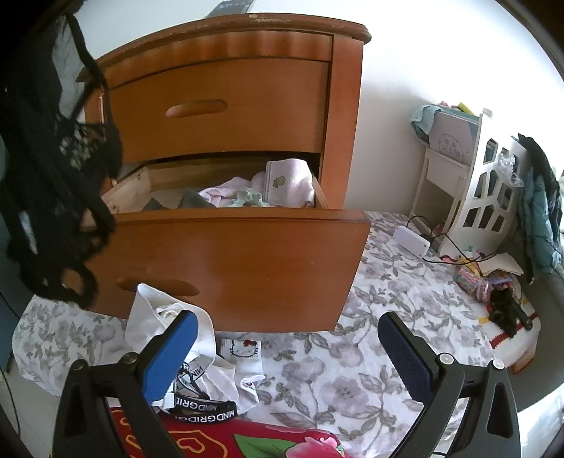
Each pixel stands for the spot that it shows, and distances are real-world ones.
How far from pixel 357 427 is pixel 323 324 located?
19.1 cm

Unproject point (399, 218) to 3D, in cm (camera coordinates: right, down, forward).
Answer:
(43.1, -11.1, 73.7)

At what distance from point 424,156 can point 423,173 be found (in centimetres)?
6.6

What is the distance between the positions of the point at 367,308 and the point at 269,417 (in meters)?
0.284

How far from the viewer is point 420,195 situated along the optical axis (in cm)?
72.3

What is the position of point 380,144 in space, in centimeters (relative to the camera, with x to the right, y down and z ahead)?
(32.8, -35.7, 63.6)

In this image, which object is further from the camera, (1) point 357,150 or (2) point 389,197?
(2) point 389,197

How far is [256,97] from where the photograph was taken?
25.3 cm

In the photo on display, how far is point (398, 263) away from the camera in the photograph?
1.731 ft

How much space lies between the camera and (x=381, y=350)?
33.4cm

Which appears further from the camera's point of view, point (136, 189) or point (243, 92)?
point (136, 189)

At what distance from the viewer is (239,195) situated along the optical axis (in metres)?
0.315

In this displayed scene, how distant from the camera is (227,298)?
0.644 ft

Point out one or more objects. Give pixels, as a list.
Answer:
- black lace garment (60, 197)

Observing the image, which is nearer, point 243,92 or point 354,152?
point 243,92

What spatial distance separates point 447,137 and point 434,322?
55.4 cm

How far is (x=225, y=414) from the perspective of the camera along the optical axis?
142 millimetres

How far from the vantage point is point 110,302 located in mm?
201
